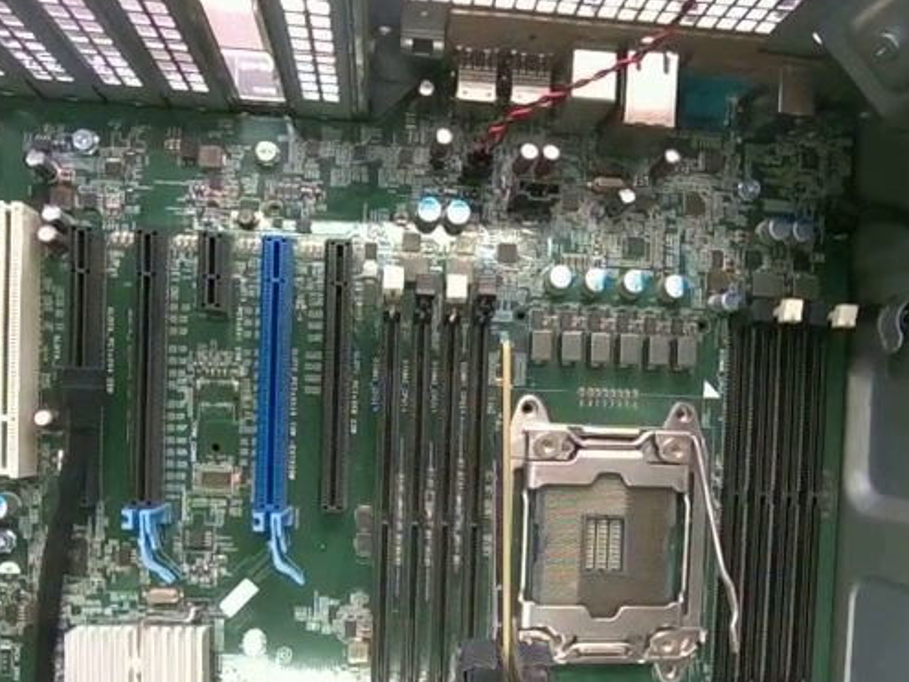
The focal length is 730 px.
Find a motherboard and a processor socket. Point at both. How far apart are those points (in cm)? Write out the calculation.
Motherboard: at (221, 418), depth ≈ 24.4 cm
Processor socket: at (603, 537), depth ≈ 25.7 cm
Gap across the image ≈ 13.8 cm
Depth gap = 25.7 - 24.4 = 1.3 cm
Distance = sqrt(gap across the image^2 + depth gap^2) = sqrt(13.8^2 + 1.3^2) = 13.9 cm
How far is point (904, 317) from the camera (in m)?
0.243
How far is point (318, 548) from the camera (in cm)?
24.9
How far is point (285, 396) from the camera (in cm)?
24.3
